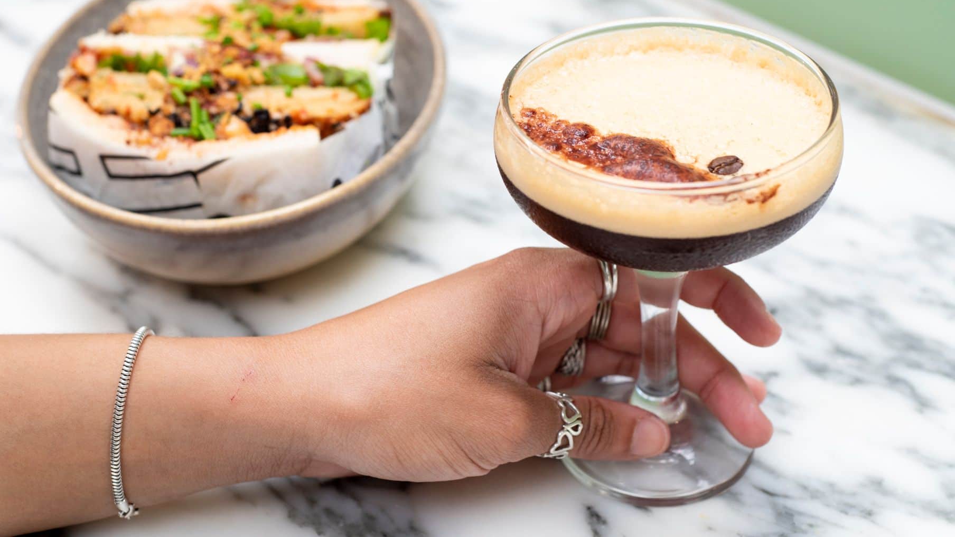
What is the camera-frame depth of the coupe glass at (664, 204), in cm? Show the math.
Opposite edges: (667, 20), (667, 504)
Physical size across the view ≈ 13.4 cm
Size in the image = 504 - 20 = 484 px
Focal length ≈ 1610 px
Distance from the camera = focal length × physical size / size in the image = 1610 × 13.4 / 484 = 44.6 cm
